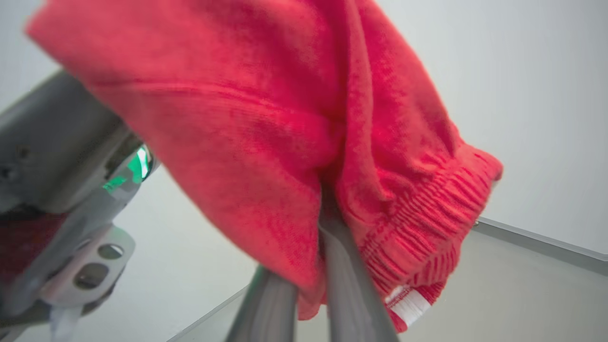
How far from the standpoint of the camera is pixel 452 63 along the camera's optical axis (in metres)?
0.611

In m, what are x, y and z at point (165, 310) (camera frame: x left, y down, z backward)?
(0.359, 0.365, -0.594)

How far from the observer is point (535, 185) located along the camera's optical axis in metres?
0.575

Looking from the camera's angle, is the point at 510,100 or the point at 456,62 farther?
the point at 456,62

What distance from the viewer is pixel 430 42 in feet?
2.068

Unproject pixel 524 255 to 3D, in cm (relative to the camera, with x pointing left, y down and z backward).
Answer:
(-65.7, 25.3, -66.7)

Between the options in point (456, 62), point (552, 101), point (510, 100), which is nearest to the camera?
point (552, 101)

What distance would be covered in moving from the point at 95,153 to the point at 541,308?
0.860 meters

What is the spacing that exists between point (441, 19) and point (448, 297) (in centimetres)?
73.4

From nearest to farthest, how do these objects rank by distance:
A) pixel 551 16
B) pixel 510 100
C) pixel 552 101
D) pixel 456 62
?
pixel 551 16 → pixel 552 101 → pixel 510 100 → pixel 456 62

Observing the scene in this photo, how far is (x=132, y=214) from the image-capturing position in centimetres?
50.6

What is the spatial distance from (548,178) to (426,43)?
1.526 ft

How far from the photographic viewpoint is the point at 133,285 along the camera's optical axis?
1.756ft

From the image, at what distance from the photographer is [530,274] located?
0.614 m

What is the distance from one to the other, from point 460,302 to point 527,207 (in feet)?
1.030

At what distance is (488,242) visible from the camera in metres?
0.744

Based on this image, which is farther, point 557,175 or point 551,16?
point 557,175

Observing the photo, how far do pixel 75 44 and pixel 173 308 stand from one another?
74.0 cm

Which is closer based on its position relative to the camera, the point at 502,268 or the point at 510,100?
the point at 510,100

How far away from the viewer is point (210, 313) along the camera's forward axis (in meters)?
0.685

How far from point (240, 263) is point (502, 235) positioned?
790mm

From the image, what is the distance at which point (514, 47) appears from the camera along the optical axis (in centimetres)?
50.5

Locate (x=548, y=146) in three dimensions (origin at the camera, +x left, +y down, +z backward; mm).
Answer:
(-577, -58, -525)
